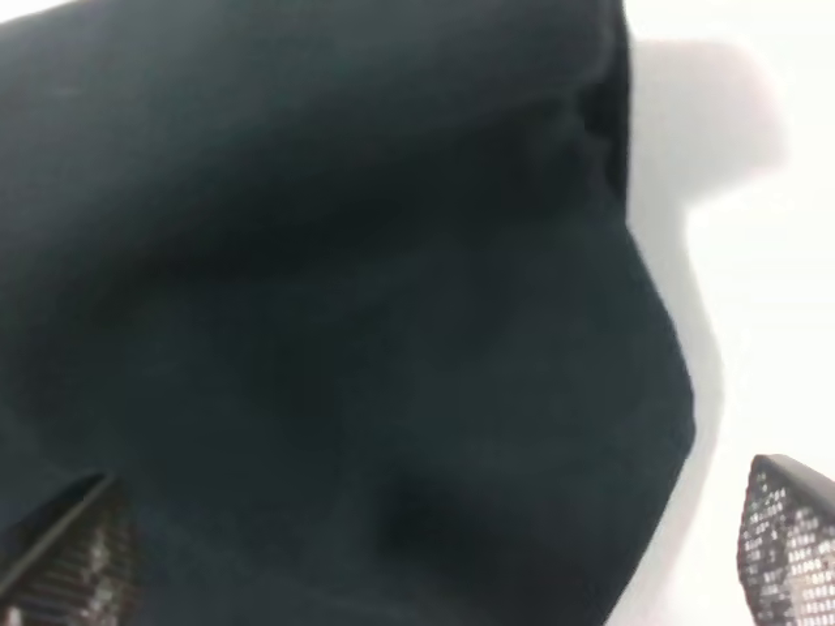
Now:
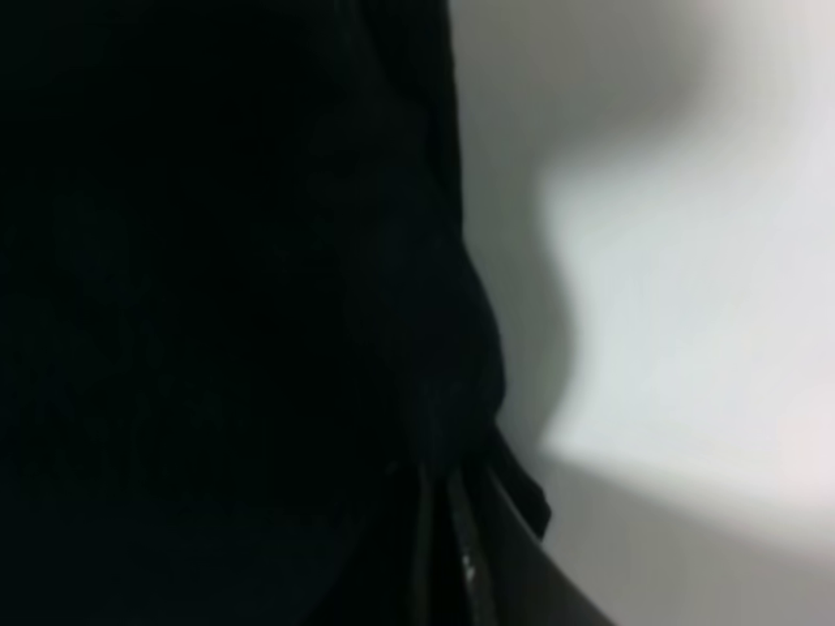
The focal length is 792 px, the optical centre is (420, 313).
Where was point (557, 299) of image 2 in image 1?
[689, 289]
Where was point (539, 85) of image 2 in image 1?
[680, 136]
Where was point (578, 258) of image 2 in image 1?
[706, 259]
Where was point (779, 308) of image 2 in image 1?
out of view
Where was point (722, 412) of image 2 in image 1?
[812, 373]
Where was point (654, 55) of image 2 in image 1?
[764, 116]
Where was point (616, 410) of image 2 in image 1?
[732, 371]
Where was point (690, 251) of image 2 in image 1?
[789, 253]
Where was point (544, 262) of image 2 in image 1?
[680, 262]
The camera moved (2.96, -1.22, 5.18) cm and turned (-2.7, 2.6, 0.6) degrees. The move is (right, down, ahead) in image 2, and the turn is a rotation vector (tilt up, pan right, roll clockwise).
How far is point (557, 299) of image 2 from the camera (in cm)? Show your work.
Same point in image 1: (689, 289)
Lens distortion: small
With the camera's turn undone = (689, 289) rotated by (2.7, -2.6, -0.6) degrees = (650, 250)
Disparity in x = 650 - 557 = 93 px
Pixels from centre = 650 - 420 = 230 px
Depth = (focal length * move right - pixels from centre * move ahead) / disparity = (792 * 2.96 - 230 * 5.18) / 93 = (2344.32 - 1191.4) / 93 = 1152.92 / 93 = 12.4 cm
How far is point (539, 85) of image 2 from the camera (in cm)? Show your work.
Same point in image 1: (680, 136)
Lens distortion: small
With the camera's turn undone = (680, 136) rotated by (2.7, -2.6, -0.6) degrees = (641, 97)
Disparity in x = 641 - 539 = 102 px
Pixels from centre = 641 - 420 = 221 px
Depth = (focal length * move right - pixels from centre * move ahead) / disparity = (792 * 2.96 - 221 * 5.18) / 102 = (2344.32 - 1144.78) / 102 = 1199.54 / 102 = 11.8 cm
